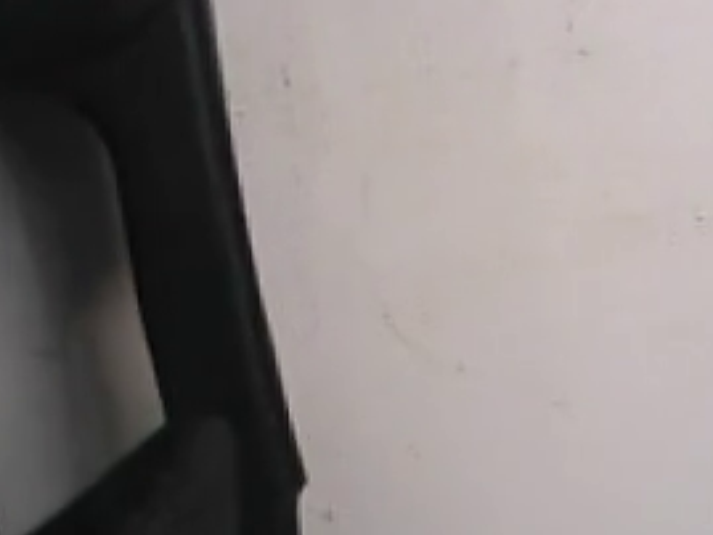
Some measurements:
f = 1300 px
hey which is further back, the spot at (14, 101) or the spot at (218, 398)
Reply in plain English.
The spot at (14, 101) is the more distant one.
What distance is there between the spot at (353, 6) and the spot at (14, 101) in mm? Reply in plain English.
49 millimetres or so.
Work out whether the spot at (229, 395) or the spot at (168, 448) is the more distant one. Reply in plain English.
My answer is the spot at (229, 395).
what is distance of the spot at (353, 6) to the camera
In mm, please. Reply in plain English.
About 189 millimetres from the camera.
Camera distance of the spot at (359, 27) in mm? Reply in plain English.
The camera is 190 millimetres from the spot at (359, 27).
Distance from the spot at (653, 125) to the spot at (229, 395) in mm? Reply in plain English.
It's about 85 millimetres.
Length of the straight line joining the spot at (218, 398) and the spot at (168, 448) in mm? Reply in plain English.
Looks like 36 millimetres.
